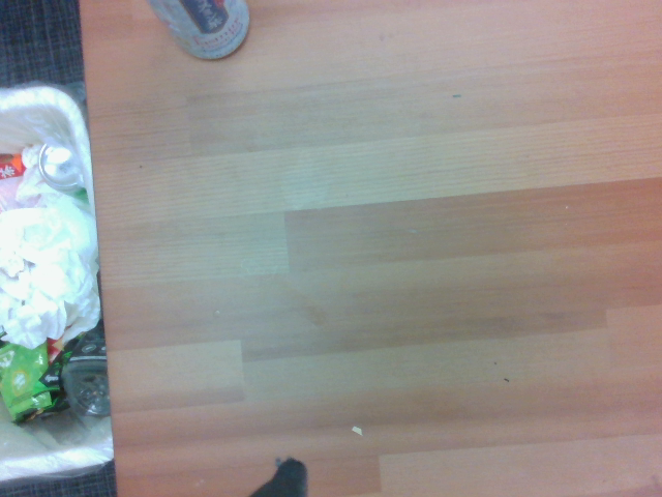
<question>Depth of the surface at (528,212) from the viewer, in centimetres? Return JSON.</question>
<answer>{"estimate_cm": 43.5}</answer>
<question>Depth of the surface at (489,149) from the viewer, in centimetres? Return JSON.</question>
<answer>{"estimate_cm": 43.8}</answer>
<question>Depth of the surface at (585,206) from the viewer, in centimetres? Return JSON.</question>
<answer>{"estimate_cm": 43.4}</answer>
